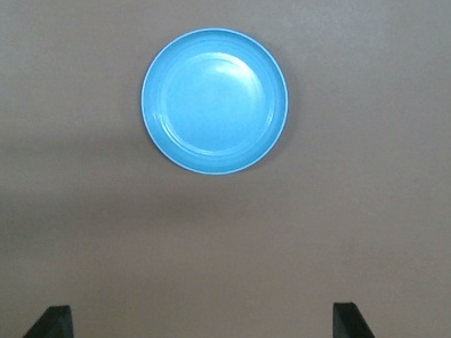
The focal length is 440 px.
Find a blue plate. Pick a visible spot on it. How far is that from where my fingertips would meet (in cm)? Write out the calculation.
Where the fingertips would meet: pixel (203, 310), depth ≈ 16.4 cm
Blue plate: pixel (214, 89), depth ≈ 60.9 cm
Forward = object depth - fingertip depth = 60.9 - 16.4 = 44.5 cm
Right of the fingertips ≈ -1.5 cm
Down from the fingertips ≈ -14.2 cm
Distance = √(forward² + right² + down²) = √(44.5² + (-1.5)² + (-14.2)²) = 46.7 cm
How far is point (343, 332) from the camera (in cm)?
13.4
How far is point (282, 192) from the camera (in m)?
0.64
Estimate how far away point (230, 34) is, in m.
0.58
